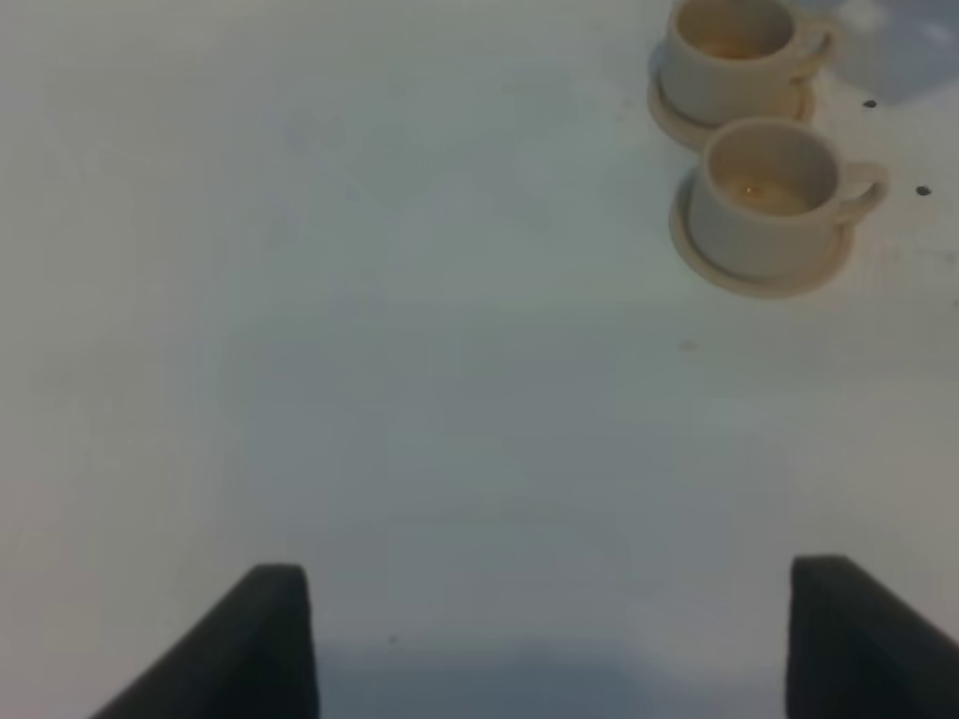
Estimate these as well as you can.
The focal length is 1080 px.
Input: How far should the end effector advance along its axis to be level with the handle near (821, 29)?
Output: 0.354 meters
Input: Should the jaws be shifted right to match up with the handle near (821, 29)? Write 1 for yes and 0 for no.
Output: 1
